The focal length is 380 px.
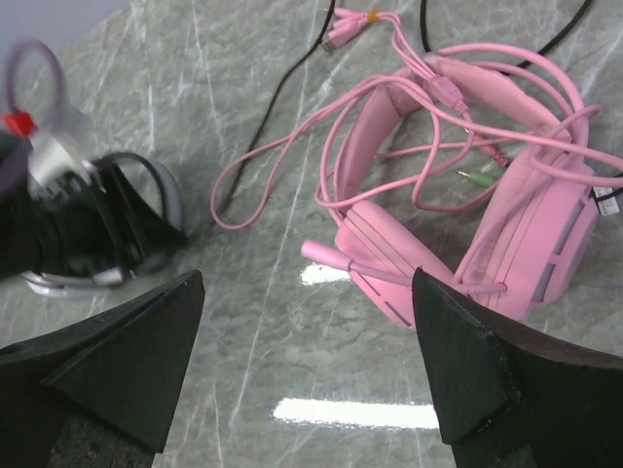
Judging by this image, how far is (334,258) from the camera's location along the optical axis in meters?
0.214

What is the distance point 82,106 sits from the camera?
2.029ft

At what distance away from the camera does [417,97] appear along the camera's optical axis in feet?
0.842

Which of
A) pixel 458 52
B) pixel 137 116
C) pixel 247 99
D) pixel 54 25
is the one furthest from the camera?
pixel 54 25

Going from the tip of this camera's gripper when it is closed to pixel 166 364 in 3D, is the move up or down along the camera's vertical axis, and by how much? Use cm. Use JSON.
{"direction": "down", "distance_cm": 2.1}

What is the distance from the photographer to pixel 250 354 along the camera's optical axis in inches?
15.11

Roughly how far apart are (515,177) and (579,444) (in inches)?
6.87

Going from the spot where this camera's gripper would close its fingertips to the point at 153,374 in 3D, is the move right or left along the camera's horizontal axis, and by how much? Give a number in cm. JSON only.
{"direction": "left", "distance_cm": 4.0}

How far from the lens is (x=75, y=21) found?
25.07 inches

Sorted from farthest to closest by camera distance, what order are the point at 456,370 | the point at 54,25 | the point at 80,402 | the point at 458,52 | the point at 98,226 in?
the point at 54,25 > the point at 98,226 > the point at 458,52 > the point at 456,370 > the point at 80,402

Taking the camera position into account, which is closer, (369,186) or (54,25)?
(369,186)

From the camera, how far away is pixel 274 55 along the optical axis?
0.429 meters

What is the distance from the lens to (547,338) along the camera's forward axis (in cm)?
8.3

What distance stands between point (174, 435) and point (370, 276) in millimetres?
336

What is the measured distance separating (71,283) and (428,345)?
37.9cm

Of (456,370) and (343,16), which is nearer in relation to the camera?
(456,370)

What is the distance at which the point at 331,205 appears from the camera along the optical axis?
286 mm

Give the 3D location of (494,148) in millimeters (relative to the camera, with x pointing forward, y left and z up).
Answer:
(298, -137, 65)

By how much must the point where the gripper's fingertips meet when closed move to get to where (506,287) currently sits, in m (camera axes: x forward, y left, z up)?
(0.052, -0.104, -0.011)

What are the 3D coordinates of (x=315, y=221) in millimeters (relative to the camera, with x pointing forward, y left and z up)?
(370, 3, 10)

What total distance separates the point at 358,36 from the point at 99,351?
0.381m

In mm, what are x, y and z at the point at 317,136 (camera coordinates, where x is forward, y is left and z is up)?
(384, 1, 95)

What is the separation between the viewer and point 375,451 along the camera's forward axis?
12.20 inches

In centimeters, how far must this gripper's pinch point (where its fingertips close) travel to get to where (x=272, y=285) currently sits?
24.1

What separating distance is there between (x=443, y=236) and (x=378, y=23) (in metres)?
0.219

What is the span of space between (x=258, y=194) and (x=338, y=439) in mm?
247

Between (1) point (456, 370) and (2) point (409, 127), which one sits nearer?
(1) point (456, 370)
